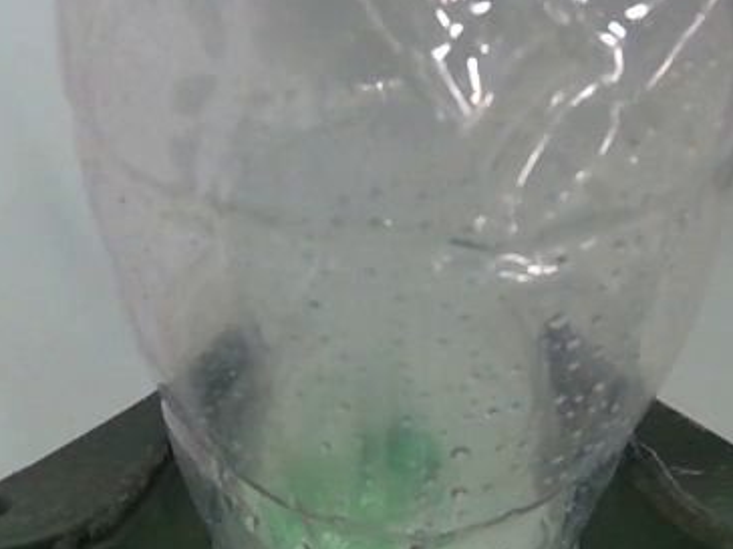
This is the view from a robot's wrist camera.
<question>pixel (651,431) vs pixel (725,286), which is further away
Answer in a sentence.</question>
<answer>Pixel (725,286) is farther.</answer>
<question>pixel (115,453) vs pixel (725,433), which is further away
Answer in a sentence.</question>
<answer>Pixel (725,433) is farther.</answer>
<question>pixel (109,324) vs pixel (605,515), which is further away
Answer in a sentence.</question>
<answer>Pixel (109,324) is farther.</answer>
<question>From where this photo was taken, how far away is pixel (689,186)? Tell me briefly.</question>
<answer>Maybe 32 cm.</answer>
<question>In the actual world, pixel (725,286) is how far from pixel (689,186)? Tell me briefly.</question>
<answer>Best guess: 4 cm.</answer>
